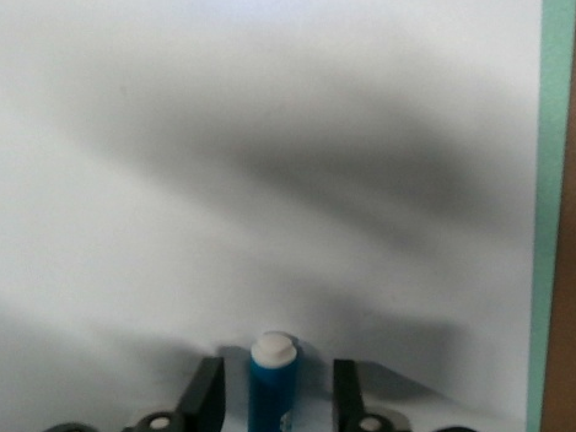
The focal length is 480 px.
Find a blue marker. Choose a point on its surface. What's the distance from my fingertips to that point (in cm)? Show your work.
Where the fingertips would meet: at (281, 388), depth: about 16.4 cm
Blue marker: at (275, 354), depth: about 15.1 cm
Forward = object depth - fingertip depth = 15.1 - 16.4 = -1.3 cm
Right of the fingertips: about -0.1 cm
Down from the fingertips: about -1.6 cm
Total distance = sqrt(forward^2 + right^2 + down^2) = sqrt((-1.3)^2 + (-0.1)^2 + (-1.6)^2) = 2.1 cm
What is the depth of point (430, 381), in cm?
16.2
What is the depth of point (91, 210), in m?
0.16
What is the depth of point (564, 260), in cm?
14.8
